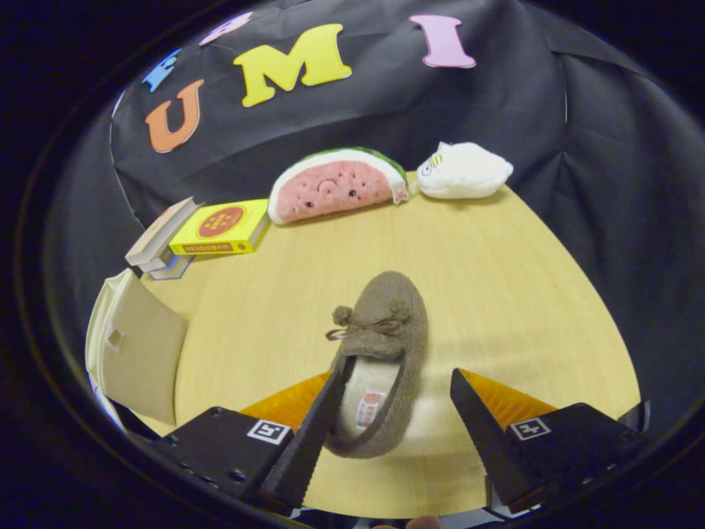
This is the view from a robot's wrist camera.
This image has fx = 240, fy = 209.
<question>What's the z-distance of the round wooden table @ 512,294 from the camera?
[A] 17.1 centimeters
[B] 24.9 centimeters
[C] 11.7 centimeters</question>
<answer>[B] 24.9 centimeters</answer>
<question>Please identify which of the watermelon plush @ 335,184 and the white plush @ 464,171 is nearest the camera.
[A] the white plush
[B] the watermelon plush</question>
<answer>[A] the white plush</answer>
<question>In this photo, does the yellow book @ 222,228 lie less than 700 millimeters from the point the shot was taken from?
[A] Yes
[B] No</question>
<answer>[A] Yes</answer>
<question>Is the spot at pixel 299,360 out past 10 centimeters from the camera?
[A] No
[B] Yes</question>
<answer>[B] Yes</answer>
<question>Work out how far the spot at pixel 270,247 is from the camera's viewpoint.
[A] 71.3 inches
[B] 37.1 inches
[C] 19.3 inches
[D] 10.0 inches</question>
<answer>[C] 19.3 inches</answer>
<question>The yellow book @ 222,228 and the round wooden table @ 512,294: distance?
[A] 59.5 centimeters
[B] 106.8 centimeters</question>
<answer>[A] 59.5 centimeters</answer>
